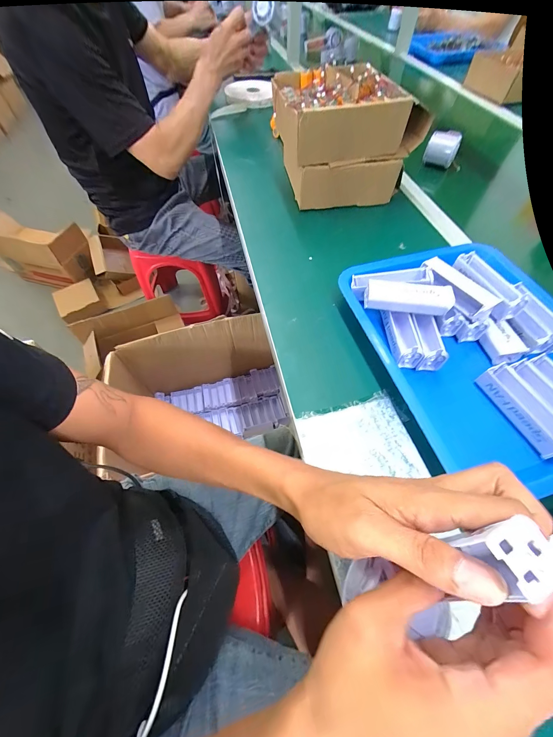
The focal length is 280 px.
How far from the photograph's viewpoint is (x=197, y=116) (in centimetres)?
69.9

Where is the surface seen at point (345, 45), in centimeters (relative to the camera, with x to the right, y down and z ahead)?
(31.9, -148.7, 127.7)

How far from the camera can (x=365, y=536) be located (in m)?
0.156

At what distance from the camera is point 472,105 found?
0.952 meters

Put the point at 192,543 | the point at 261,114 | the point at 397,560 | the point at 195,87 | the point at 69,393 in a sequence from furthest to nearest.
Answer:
the point at 261,114 → the point at 195,87 → the point at 192,543 → the point at 69,393 → the point at 397,560

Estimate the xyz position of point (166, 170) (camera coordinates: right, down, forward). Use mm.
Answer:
(-296, -532, 744)

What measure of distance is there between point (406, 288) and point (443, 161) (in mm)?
540

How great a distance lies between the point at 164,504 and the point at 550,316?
0.553 m

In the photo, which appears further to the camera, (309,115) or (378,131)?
(378,131)

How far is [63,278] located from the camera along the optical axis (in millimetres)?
1489

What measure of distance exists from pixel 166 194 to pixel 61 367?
2.748ft

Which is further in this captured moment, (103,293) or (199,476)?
(103,293)

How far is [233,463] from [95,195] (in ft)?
3.296

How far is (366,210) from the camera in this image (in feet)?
1.879

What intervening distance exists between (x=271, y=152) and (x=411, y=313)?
2.226ft

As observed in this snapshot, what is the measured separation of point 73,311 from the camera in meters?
1.491

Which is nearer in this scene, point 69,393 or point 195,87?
point 69,393

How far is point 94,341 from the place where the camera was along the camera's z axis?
1.168m

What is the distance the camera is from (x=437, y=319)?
36.0 cm

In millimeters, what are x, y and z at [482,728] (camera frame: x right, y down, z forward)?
(86, 151, 116)

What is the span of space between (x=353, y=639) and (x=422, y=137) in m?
0.688

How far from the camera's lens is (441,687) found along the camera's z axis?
0.419 feet

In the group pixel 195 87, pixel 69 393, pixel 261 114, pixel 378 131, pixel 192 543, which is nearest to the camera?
pixel 69 393
